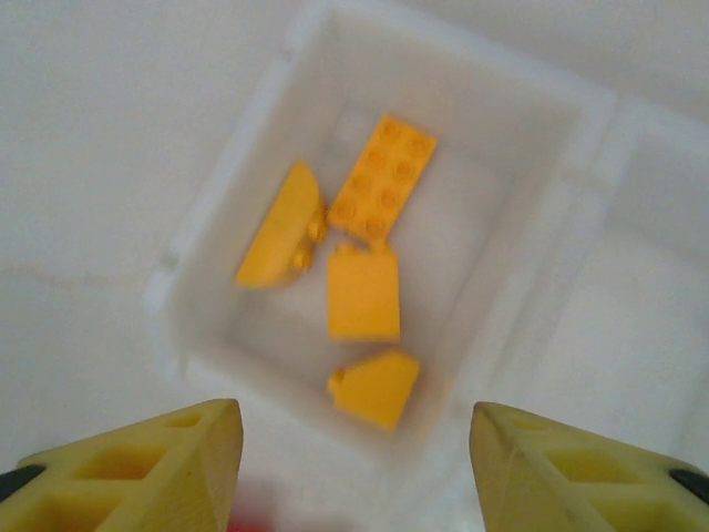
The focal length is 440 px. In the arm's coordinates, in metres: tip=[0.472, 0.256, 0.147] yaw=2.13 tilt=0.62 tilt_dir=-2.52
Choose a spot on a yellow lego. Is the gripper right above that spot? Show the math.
Yellow lego: pixel (368, 205)
Spot straight below the gripper: (367, 378)
Error right in the image ~ 0.001 m
Error up in the image ~ 0.082 m
Image right, in the arm's axes = (cos(yaw), sin(yaw)) = (cos(2.13), sin(2.13)) = (-0.531, 0.848)
Image up, in the arm's axes = (-sin(yaw), cos(yaw)) = (-0.848, -0.531)
Move = error right * image right + error up * image up = 0.001 * (-0.531, 0.848) + 0.082 * (-0.848, -0.531) = (-0.070, -0.043) m
Target = tip + move = (0.472, 0.256) + (-0.070, -0.043) = (0.402, 0.213) m
Length of the move = sqrt((-0.070)**2 + (-0.043)**2) = 0.082 m
Lined up (within 0.02 m)? 0.082 >= 0.02, so no
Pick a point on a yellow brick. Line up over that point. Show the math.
Yellow brick: pixel (362, 277)
Spot straight below the gripper: (367, 378)
Error right in the image ~ -0.002 m
Error up in the image ~ 0.044 m
Image right, in the arm's axes = (cos(yaw), sin(yaw)) = (cos(2.13), sin(2.13)) = (-0.531, 0.848)
Image up, in the arm's axes = (-sin(yaw), cos(yaw)) = (-0.848, -0.531)
Move = error right * image right + error up * image up = -0.002 * (-0.531, 0.848) + 0.044 * (-0.848, -0.531) = (-0.036, -0.025) m
Target = tip + move = (0.472, 0.256) + (-0.036, -0.025) = (0.436, 0.231) m
Length of the move = sqrt((-0.036)**2 + (-0.025)**2) = 0.044 m
Lined up already (within 0.02 m)? 0.044 >= 0.02, so no
